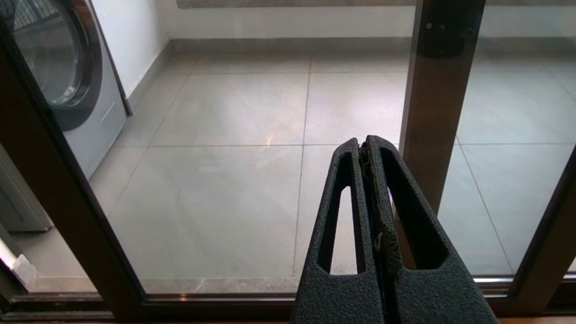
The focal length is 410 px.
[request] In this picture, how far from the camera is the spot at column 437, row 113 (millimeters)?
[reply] I'd say 582 mm.
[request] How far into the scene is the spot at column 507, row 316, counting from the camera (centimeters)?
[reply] Roughly 87.2 cm.
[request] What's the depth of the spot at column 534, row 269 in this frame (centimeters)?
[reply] The camera is 75.7 cm from the spot at column 534, row 269.
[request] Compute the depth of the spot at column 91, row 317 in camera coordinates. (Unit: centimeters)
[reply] The spot at column 91, row 317 sits about 103.5 cm away.
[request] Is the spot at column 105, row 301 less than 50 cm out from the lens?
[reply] no
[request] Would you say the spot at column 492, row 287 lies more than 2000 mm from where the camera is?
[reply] no
